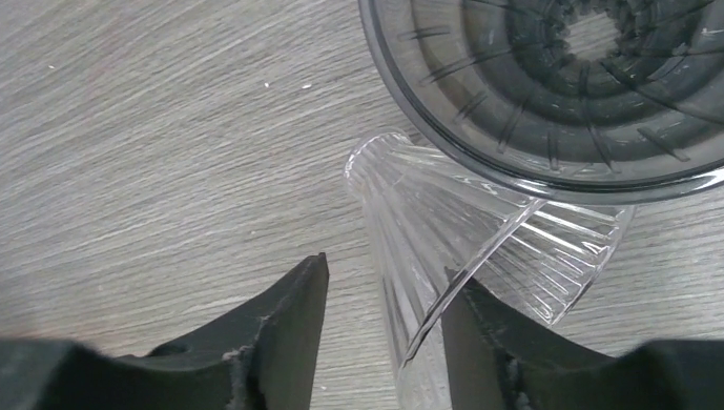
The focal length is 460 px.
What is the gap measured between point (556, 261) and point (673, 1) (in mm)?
91

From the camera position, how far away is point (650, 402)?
0.035m

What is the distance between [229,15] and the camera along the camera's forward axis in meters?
0.224

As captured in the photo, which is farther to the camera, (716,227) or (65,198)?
(65,198)

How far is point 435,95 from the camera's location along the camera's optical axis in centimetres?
10.3

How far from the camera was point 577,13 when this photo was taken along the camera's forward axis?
156mm

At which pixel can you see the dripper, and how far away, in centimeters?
(594, 61), 15.2 centimeters

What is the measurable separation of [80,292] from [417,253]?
0.743 feet

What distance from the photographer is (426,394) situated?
19.4cm

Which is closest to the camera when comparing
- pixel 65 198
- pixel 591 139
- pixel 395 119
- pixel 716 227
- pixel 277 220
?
pixel 591 139

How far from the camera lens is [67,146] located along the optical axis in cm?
28.1

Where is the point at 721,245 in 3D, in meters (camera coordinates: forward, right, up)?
(0.145, 0.122, -0.014)

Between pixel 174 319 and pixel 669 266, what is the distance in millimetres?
239

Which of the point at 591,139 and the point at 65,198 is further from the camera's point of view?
the point at 65,198

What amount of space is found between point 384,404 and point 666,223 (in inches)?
5.45

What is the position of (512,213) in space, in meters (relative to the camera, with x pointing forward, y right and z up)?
(0.163, 0.055, -0.003)

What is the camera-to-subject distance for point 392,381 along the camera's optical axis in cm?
20.1

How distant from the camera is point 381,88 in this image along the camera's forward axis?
0.193 meters
